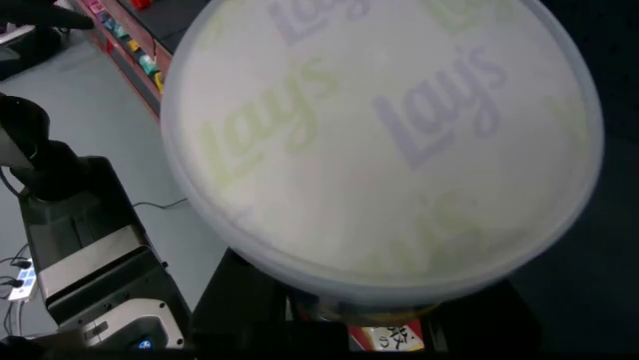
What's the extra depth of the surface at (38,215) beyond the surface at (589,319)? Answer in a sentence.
The surface at (38,215) is farther by 0.264m.
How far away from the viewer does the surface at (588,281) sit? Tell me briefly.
Looks like 0.269m.
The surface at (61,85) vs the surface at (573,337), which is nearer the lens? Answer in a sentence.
It looks like the surface at (573,337) is nearer.
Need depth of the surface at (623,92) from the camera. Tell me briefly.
About 0.342m from the camera.
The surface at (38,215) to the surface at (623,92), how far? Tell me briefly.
Roughly 0.795m in a straight line.
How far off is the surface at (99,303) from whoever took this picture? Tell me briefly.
Roughly 0.467m from the viewpoint.
